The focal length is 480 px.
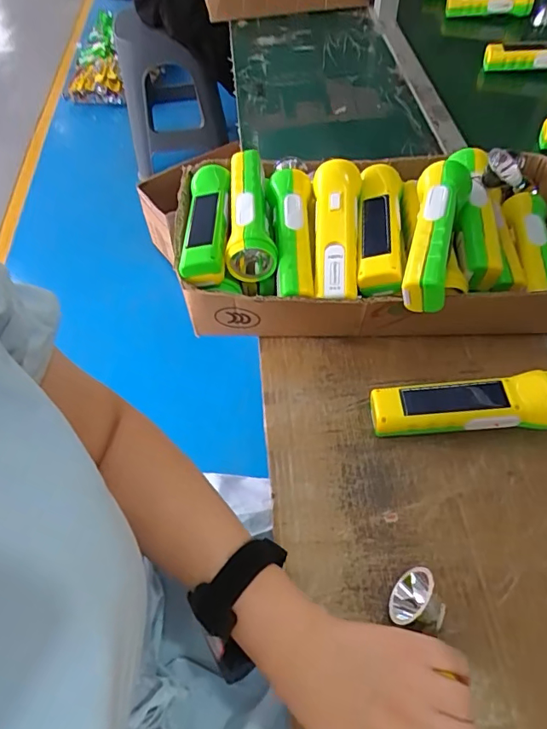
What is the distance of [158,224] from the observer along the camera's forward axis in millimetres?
1429

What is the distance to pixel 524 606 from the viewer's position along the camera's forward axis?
366 mm

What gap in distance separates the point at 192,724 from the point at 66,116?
238.8cm

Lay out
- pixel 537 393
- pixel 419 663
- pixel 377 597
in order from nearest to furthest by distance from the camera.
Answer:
pixel 419 663, pixel 377 597, pixel 537 393

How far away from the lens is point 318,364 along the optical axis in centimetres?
49.4

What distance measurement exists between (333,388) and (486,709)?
0.899 ft

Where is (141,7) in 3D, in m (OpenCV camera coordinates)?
(-0.408, -1.102, 1.469)

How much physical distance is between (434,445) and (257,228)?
27.3 centimetres

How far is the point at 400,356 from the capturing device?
1.632 ft

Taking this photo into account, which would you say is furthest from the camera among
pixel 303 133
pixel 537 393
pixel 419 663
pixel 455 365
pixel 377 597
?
pixel 303 133

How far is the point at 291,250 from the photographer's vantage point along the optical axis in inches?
18.64

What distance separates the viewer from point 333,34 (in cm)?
92.1

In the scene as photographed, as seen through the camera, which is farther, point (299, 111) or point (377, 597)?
point (299, 111)

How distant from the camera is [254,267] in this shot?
490 millimetres

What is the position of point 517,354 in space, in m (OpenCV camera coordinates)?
(0.253, -0.010, 0.495)

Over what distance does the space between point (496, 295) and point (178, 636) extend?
1.403ft

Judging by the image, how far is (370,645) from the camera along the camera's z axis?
29.2 centimetres

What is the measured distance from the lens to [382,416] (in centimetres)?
43.1

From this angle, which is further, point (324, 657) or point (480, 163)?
point (480, 163)

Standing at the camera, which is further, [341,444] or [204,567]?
[341,444]

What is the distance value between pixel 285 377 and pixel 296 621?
237 mm

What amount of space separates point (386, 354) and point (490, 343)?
0.368 feet

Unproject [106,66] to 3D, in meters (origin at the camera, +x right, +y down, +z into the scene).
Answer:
(-0.703, -1.258, 2.012)
